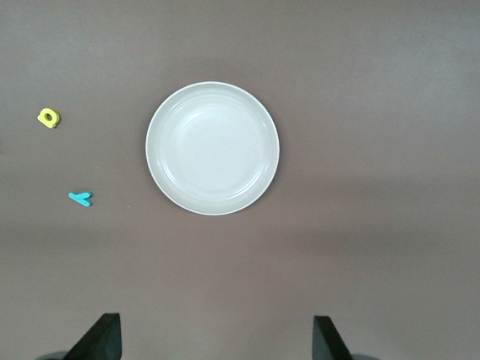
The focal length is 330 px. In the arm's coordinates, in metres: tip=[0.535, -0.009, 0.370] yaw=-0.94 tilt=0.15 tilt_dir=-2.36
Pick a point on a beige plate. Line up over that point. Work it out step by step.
Beige plate: pixel (212, 148)
Going straight down, the gripper lands at: (226, 181)
Offset right in the image ≈ -0.020 m
Offset up in the image ≈ 0.052 m
Image right, in the arm's axes = (cos(yaw), sin(yaw)) = (cos(-0.94), sin(-0.94)) = (0.590, -0.808)
Image up, in the arm's axes = (-sin(yaw), cos(yaw)) = (0.808, 0.590)
Move = offset right × image right + offset up × image up = -0.020 × (0.590, -0.808) + 0.052 × (0.808, 0.590) = (0.030, 0.047) m
Target = tip + move = (0.535, -0.009) + (0.030, 0.047) = (0.565, 0.038) m
Length of the move = √(0.030² + 0.047²) = 0.056 m
Lined up already (within 0.02 m)? 0.056 ≥ 0.02, so no
